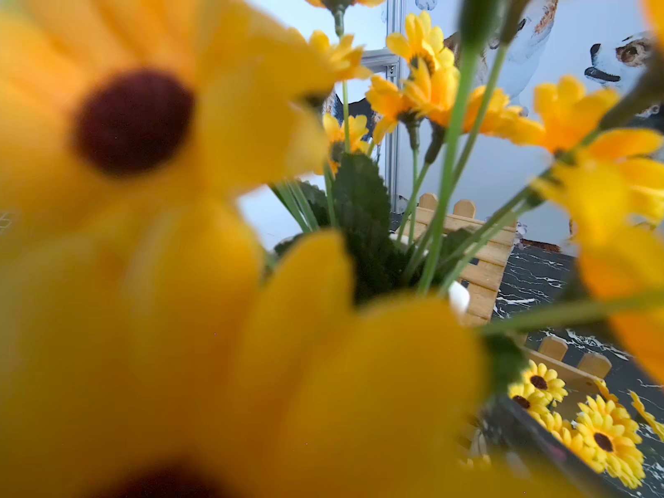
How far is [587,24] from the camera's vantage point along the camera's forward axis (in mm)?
508

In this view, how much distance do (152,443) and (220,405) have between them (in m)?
0.012

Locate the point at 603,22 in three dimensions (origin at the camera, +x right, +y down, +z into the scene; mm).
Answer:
(516, -402, 494)

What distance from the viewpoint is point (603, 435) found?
0.196m

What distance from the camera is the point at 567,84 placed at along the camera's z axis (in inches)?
2.65

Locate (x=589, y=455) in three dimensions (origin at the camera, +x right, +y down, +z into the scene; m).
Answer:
(0.174, 0.130, 0.182)

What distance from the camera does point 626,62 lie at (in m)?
0.497

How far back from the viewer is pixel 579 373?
0.911ft

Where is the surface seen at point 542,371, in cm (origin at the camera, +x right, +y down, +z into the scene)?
(19.1, 10.4, 24.5)

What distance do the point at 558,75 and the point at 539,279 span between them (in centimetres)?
41.2

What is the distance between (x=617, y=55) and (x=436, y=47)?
2.278 feet

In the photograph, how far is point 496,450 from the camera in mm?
91

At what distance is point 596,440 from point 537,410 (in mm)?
37

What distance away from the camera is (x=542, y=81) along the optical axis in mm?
583

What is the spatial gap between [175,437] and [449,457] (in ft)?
0.153

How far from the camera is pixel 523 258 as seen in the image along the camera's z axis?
658 mm

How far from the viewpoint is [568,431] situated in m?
0.195
